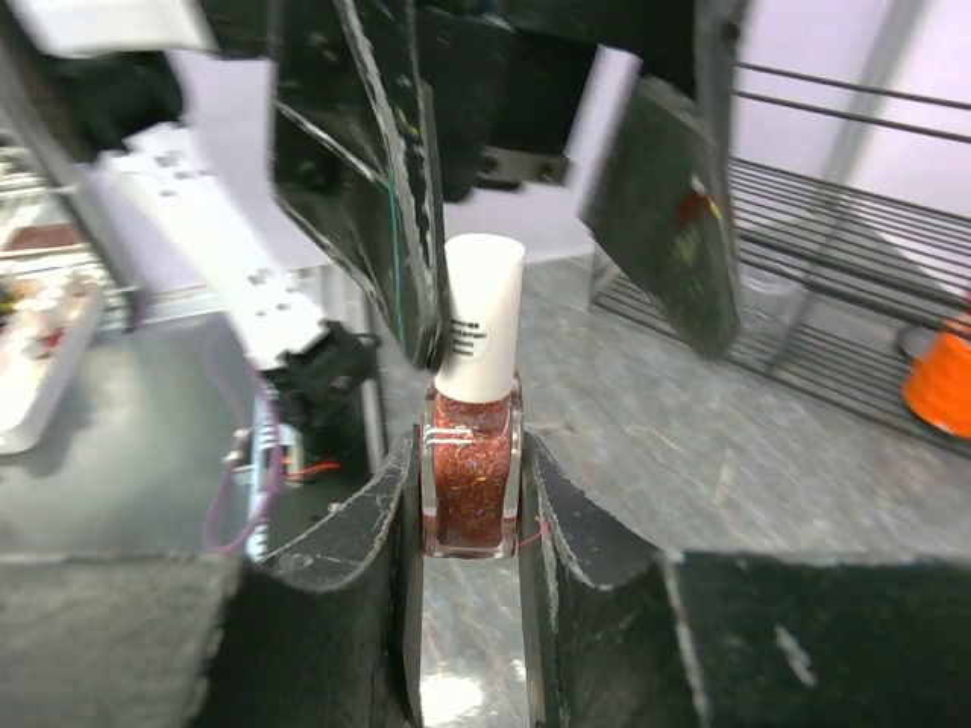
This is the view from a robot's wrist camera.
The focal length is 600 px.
Work out the camera-relative left/right, up/down and forward/back move that takes the white cap at pixel (477, 372) to the spot where the bottle at pixel (474, 402) is. Report lengths in millimeters. A rough figure will do.
left: 1, down: 6, forward: 3
Is the bottle less broad than 40 millimeters? (Y/N)
Y
